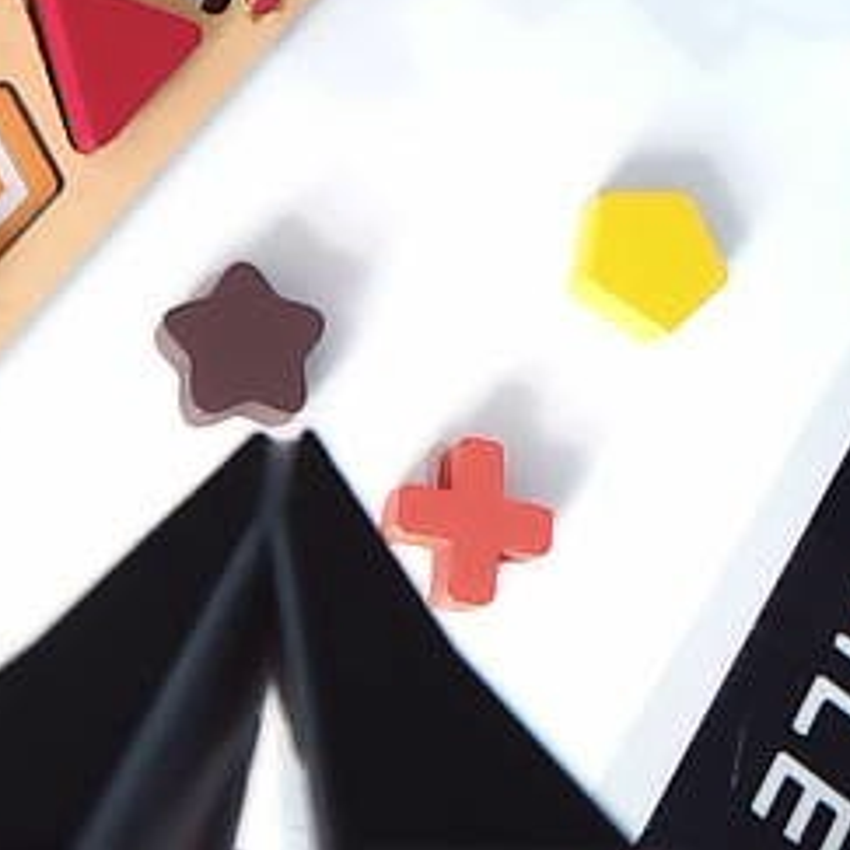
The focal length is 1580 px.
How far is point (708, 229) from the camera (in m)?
0.39
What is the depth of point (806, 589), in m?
0.41
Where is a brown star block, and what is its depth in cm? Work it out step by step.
Location: (246, 344)
Edge pixels: (155, 341), (319, 348)
Size in pixels = √((319 − 155)² + (348 − 341)²) = 164 px
Actual size ≈ 3.5 cm
Depth = focal length × actual size / size in pixels = 1580 × 3.5 / 164 = 33.7 cm
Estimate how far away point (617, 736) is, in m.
0.34
